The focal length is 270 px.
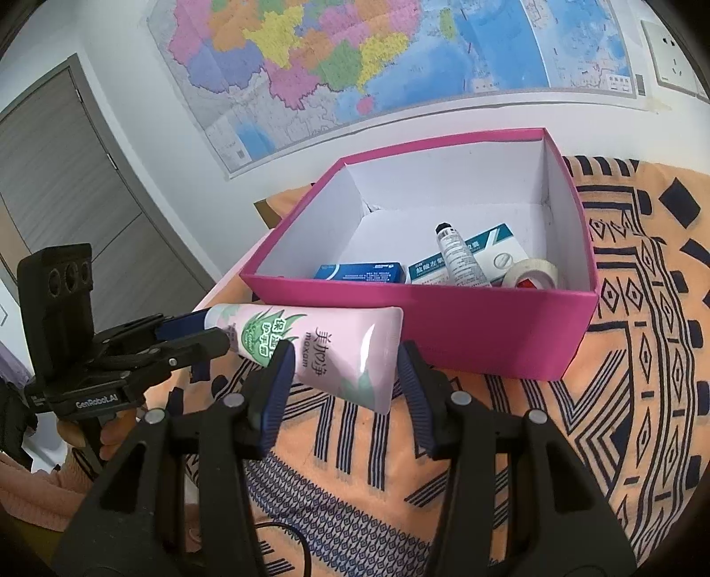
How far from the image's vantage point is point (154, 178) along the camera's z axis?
3.418 ft

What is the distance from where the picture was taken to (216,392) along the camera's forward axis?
0.30 m

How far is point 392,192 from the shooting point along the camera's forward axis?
0.39 meters

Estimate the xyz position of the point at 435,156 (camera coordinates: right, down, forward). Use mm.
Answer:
(116, -156, 309)

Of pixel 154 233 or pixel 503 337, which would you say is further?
pixel 154 233

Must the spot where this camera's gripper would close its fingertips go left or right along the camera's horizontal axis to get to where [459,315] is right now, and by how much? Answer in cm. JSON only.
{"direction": "right", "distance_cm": 6.6}

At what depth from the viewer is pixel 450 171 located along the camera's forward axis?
12.40 inches

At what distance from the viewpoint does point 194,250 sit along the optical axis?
1305 mm

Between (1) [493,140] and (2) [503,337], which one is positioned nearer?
(2) [503,337]

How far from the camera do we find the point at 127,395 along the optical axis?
9.7cm

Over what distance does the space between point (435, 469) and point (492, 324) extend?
111mm

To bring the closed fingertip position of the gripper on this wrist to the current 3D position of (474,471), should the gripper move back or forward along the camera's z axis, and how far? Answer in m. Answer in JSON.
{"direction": "back", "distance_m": 0.083}

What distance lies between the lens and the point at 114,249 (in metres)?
0.97

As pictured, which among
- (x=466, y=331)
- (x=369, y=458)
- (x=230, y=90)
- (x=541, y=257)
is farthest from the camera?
(x=230, y=90)

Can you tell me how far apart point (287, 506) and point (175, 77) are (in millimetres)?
900

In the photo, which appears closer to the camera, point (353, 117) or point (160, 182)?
point (353, 117)

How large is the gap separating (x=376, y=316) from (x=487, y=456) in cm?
8.5

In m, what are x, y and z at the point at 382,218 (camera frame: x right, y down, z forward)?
(0.057, -0.093, 0.406)

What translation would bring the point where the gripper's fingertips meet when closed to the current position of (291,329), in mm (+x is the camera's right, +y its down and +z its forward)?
(-30, -10, 15)

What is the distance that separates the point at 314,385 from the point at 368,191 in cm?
33.6

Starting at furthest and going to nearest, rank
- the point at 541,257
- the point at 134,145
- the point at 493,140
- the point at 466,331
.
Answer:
the point at 134,145
the point at 493,140
the point at 541,257
the point at 466,331

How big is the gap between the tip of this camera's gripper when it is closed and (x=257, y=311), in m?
0.07

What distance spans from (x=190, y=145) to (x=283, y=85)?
1.563ft

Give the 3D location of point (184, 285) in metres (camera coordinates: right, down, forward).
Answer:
(-0.858, 0.033, 1.292)

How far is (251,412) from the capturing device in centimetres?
7.0

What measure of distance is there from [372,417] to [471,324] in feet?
0.38

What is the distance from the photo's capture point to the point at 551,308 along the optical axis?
0.11m
